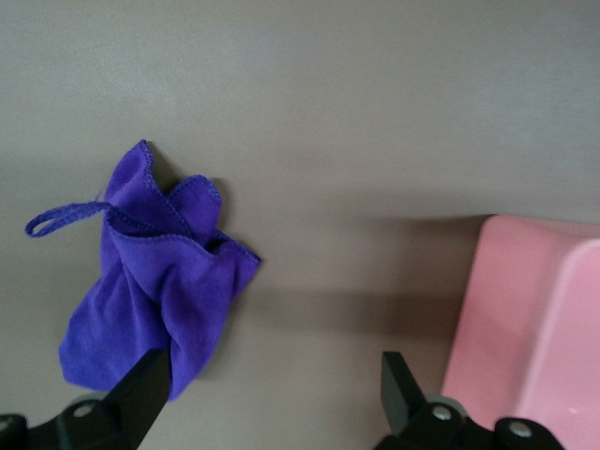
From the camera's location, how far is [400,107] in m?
0.25

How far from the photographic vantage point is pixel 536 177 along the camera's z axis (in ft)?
0.84

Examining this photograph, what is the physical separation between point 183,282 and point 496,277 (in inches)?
8.15

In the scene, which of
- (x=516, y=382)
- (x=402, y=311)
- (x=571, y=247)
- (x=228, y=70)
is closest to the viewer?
(x=571, y=247)

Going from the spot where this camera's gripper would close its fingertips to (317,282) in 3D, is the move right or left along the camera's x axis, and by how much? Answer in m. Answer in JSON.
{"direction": "right", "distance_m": 0.022}

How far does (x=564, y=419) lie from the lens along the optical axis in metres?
0.30

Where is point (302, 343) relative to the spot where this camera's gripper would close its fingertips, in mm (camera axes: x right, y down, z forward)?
(11, 35, 128)

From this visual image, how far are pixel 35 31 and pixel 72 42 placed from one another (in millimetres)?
25

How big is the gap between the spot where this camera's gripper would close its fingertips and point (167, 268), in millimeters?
113

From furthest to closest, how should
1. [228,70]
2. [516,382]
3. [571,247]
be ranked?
[228,70] → [516,382] → [571,247]

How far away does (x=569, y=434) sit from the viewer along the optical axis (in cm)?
30.6

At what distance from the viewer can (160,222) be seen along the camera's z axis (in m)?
0.24

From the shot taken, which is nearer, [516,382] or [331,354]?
[516,382]

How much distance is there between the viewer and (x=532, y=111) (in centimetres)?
24.6

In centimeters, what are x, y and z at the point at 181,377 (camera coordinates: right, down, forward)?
(-8.5, 10.6, 25.4)

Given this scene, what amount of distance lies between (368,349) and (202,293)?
13.9cm

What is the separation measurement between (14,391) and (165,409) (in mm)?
130

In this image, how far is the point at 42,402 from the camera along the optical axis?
0.31 metres

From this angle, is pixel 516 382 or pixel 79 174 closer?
pixel 516 382

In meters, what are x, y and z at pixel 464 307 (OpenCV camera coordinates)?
(0.124, 0.062, 0.276)

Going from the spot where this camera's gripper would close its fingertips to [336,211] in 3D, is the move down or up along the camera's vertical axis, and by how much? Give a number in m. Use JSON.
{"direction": "up", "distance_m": 0.071}

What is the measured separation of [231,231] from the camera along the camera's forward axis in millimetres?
271

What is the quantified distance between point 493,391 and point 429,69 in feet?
0.68

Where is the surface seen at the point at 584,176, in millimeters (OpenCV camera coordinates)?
(201, -35, 256)

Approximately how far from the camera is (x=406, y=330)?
287mm

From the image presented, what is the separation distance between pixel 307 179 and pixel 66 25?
19.0 centimetres

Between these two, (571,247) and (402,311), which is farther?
(402,311)
